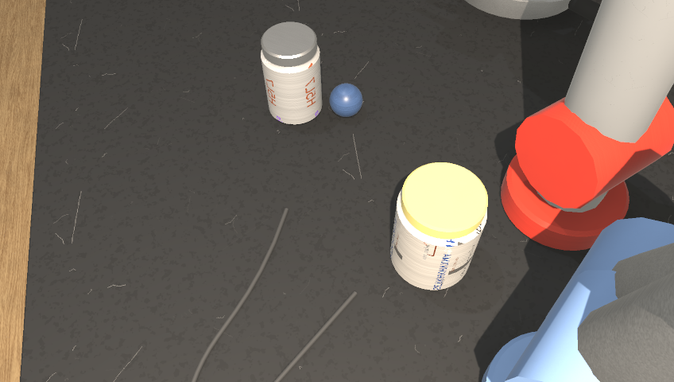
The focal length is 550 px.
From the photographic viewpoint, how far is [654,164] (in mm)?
618

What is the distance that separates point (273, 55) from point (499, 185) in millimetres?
283

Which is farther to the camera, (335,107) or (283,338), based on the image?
(335,107)

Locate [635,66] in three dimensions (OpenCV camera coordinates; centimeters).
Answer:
(21.7, -9.0, 39.8)

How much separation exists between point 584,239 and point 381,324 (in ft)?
0.706

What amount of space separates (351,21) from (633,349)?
59.4cm

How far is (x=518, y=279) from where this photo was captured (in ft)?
1.761

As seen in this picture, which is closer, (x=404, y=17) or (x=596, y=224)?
(x=596, y=224)

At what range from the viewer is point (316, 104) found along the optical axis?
0.645m

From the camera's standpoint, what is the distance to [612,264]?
388mm

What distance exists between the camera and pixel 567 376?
329mm

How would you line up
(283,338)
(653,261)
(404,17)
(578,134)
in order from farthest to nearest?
(404,17) → (283,338) → (578,134) → (653,261)

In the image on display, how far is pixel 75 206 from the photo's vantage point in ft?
1.948

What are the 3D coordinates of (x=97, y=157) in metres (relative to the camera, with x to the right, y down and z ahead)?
(-0.278, -0.039, 0.633)

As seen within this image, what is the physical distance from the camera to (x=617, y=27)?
389 mm

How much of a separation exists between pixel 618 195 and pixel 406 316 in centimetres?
24.9

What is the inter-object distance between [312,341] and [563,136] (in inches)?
11.18

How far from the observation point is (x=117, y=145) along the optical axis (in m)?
0.644

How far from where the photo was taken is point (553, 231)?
0.532 m

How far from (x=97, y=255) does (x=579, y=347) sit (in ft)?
1.486

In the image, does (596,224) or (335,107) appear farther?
(335,107)

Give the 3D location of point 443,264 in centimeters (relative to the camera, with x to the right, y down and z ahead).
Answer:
(9.4, 6.5, 48.3)

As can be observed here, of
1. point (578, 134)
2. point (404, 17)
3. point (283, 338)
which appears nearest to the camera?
point (578, 134)
